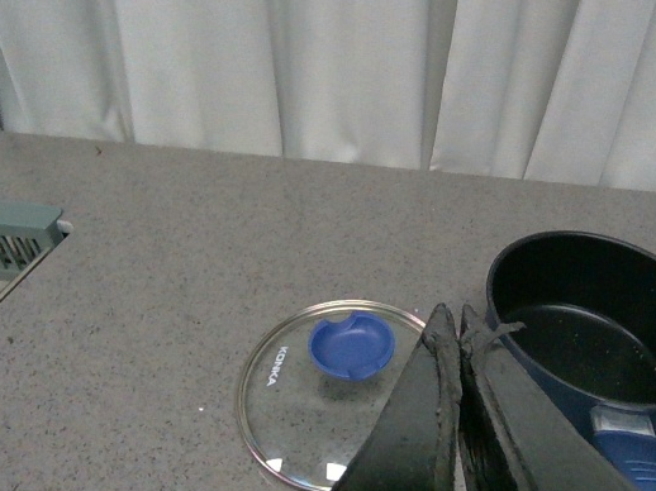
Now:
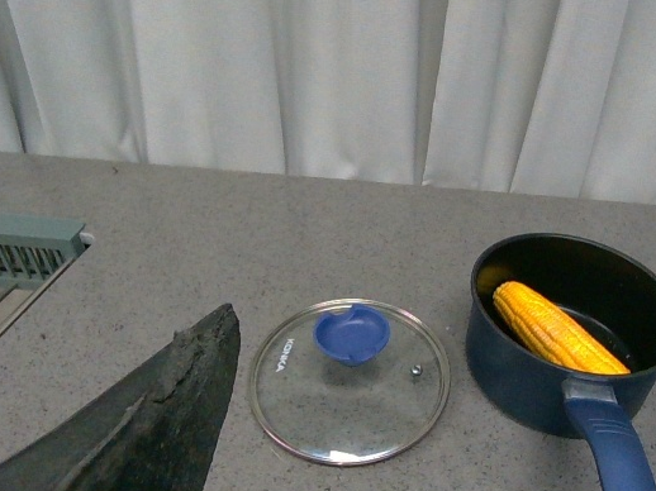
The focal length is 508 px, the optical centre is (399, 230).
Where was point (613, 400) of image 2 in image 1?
[650, 433]
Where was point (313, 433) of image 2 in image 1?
[307, 457]
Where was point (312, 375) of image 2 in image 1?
[307, 388]
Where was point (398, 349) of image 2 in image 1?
[403, 358]
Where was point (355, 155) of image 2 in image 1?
[357, 137]
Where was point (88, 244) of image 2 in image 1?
[66, 233]
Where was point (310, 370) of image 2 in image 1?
[306, 382]
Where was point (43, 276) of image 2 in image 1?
[19, 266]
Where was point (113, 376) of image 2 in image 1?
[86, 387]
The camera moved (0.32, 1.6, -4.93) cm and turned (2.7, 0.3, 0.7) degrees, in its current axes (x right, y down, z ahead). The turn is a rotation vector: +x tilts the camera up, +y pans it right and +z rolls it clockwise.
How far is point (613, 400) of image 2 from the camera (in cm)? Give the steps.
In image 1: (650, 433)
Lens distortion: small
Without the rotation = (650, 433) rotated by (-2.7, -0.3, -0.7) degrees = (654, 458)
Parallax in y = 458 − 400 = 58 px
Pixels from centre = 458 − 230 = 228 px
Depth = (focal length × move down − pixels from centre × move ahead) ÷ parallax = (508 × 1.6 − 228 × (-4.93)) ÷ 58 = (812.8 − (-1124.04)) ÷ 58 = 1936.84 ÷ 58 = 33.4 cm
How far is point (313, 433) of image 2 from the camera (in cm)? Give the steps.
In image 1: (307, 457)
Lens distortion: small
Without the rotation = (307, 457) rotated by (-2.7, -0.3, -0.7) degrees = (305, 488)
Parallax in y = 488 − 433 = 55 px
Pixels from centre = 488 − 230 = 258 px
Depth = (focal length × move down − pixels from centre × move ahead) ÷ parallax = (508 × 1.6 − 258 × (-4.93)) ÷ 55 = (812.8 − (-1271.94)) ÷ 55 = 2084.74 ÷ 55 = 37.9 cm
